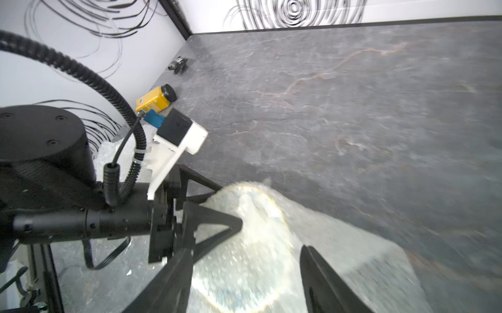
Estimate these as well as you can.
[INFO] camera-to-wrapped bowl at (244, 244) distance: 7.5 inches
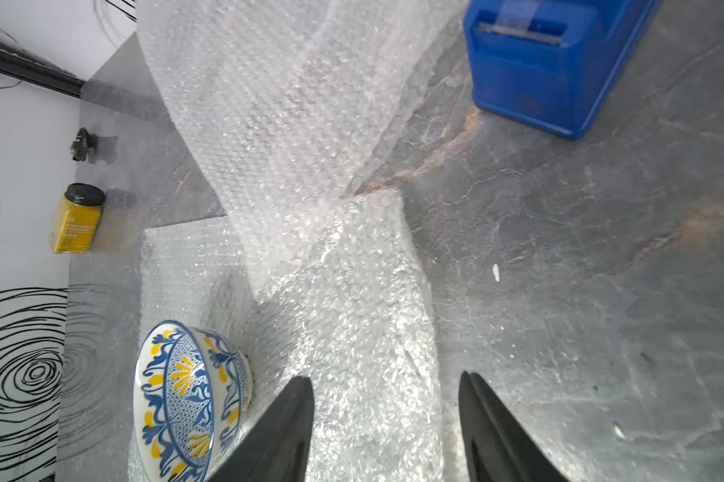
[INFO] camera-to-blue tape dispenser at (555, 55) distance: 3.9 inches
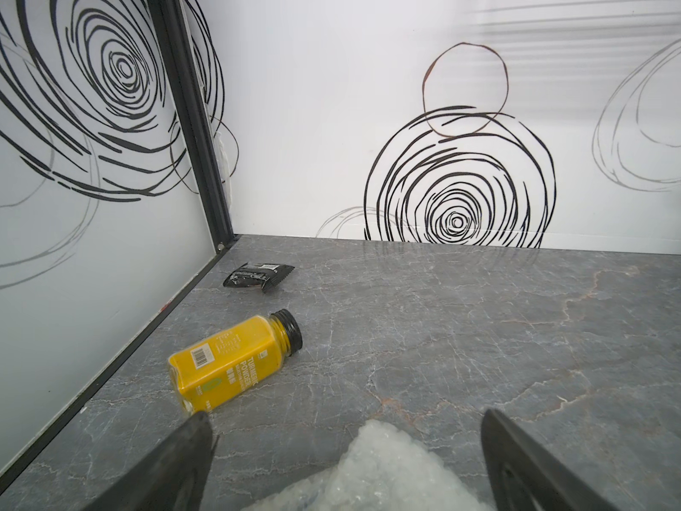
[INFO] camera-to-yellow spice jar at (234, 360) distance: 8.9 inches
